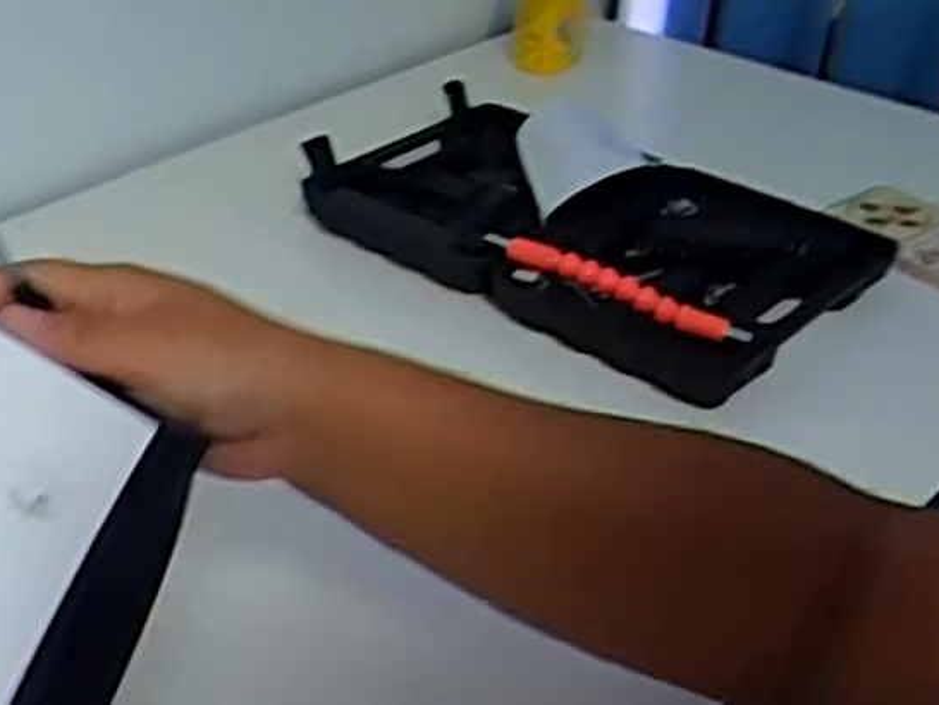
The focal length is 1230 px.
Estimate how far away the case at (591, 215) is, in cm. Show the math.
Edges: (316, 136), (805, 328)
Real size ≈ 35.1 cm
Size in the image = √((805 − 316)² + (328 − 136)²) = 525 px
Distance from the camera = focal length × real size ÷ size in the image = 1230 × 35.1 ÷ 525 = 82.2 cm
